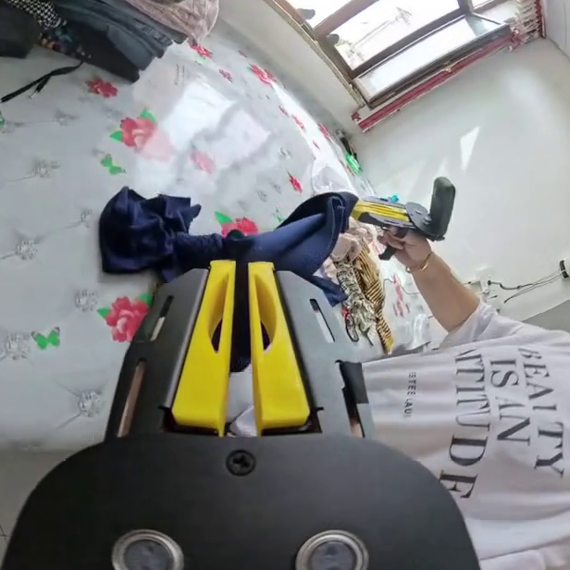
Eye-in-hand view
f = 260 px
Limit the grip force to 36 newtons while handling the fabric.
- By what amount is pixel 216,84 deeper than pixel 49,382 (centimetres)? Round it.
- 60 centimeters
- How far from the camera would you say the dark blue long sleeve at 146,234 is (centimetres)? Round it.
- 38 centimeters
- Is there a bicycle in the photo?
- No, there is no bicycle in view.
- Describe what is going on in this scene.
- A person in a white printed shirt is using hand-held grippers with yellow jaws to handle a dark blue piece of fabric. It is above a shiny surface patterned with red flowers and green butterflies. More clothes lie nearby, and daylight comes in from outside.
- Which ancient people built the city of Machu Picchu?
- The Inca built Machu Picchu.
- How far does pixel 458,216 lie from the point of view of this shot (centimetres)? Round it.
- 194 centimeters
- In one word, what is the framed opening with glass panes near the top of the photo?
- Window
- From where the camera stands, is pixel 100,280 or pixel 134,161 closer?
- pixel 100,280
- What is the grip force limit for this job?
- 36 newtons
